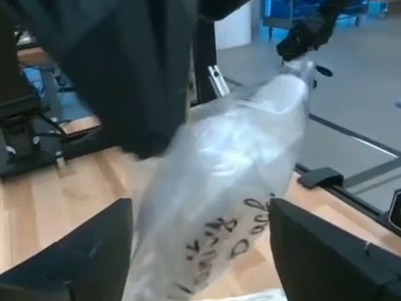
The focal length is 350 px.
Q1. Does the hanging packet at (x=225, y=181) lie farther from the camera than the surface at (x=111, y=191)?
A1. no

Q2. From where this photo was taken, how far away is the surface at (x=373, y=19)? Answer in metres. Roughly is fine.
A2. approx. 5.37 m

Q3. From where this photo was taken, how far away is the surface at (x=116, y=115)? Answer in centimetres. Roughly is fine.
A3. approx. 8 cm

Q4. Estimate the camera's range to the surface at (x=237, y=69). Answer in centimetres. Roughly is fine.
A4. approx. 352 cm

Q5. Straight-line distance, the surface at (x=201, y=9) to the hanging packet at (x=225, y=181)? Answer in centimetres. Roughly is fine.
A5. approx. 11 cm

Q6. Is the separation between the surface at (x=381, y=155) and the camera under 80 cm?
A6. no

